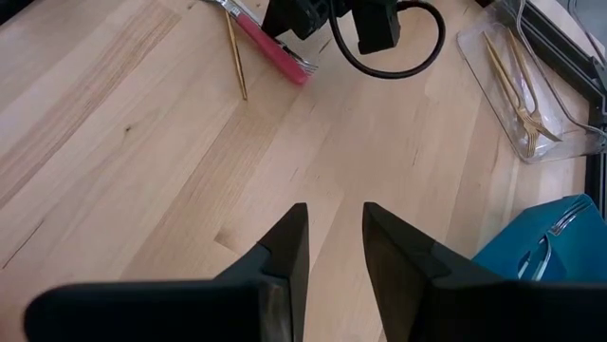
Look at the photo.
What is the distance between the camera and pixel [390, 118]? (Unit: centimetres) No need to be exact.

Around 38 centimetres.

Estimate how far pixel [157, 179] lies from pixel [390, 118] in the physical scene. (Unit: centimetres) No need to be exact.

Around 27 centimetres.

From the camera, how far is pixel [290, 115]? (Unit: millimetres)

Around 324 millimetres.

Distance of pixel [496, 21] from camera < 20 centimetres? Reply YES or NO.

NO.

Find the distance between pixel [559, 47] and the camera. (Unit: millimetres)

Around 552 millimetres.

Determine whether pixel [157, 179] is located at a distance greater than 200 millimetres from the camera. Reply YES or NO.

YES.

